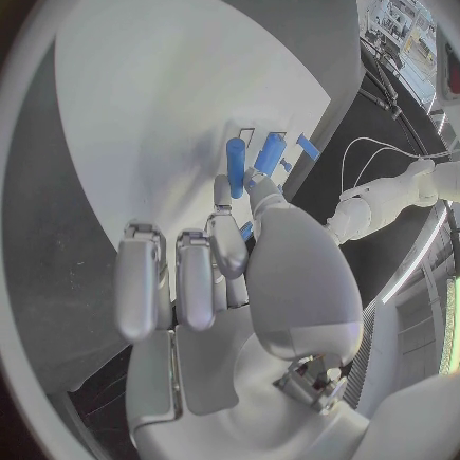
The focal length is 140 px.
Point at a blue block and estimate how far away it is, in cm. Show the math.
Position in the image: (269, 159)
Edges: (262, 149), (279, 157)
Apparent size = sqrt((279 - 262)^2 + (157 - 149)^2) = 19 px
Actual size ≈ 2.0 cm
Depth = focal length * actual size / apparent size = 140 * 2.0 / 19 = 14.7 cm
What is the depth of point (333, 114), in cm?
33.7
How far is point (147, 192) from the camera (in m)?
0.089
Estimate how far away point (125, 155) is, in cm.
6.0
